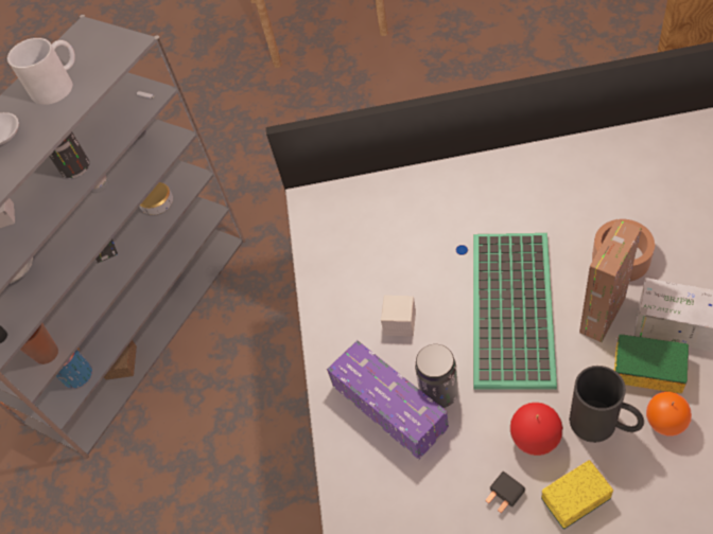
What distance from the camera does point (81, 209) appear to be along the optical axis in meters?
1.918

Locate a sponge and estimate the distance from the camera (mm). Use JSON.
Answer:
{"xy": [576, 494], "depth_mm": 1137}

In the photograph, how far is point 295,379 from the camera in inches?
82.10

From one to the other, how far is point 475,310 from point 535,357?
0.426 feet

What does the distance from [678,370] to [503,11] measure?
74.38 inches

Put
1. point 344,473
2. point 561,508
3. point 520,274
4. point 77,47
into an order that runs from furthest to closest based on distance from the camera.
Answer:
point 77,47, point 520,274, point 344,473, point 561,508

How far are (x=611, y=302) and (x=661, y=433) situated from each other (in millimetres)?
205

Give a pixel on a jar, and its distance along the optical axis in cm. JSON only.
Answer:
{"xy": [437, 374], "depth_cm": 119.5}

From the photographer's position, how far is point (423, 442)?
120.8 cm

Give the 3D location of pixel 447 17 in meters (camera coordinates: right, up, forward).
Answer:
(0.313, 0.862, 2.814)

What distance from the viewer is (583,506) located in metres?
1.126

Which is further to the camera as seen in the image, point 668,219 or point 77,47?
point 77,47

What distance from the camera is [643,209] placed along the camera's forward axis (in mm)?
1442

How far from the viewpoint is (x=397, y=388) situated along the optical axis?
1.242 m

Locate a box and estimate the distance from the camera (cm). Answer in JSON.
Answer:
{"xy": [609, 280], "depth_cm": 116.3}

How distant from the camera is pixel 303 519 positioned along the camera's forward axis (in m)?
1.874

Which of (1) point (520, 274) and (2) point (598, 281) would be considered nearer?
(2) point (598, 281)

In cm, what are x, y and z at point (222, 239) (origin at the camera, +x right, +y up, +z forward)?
(-38.5, 7.8, 237.3)

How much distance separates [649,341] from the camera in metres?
1.249

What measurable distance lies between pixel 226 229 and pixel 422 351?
4.257ft
